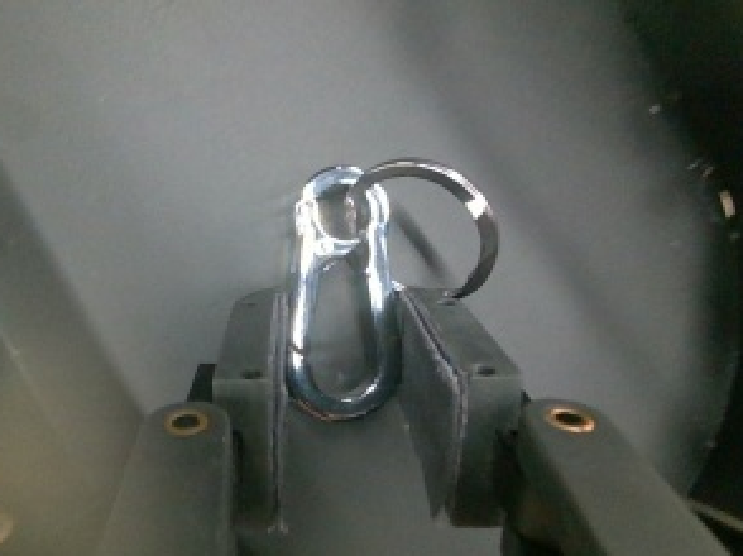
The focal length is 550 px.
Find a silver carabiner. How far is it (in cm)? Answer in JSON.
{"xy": [319, 246], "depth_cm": 9.3}
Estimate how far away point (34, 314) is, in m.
0.11
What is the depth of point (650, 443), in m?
0.12
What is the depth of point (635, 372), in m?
0.12
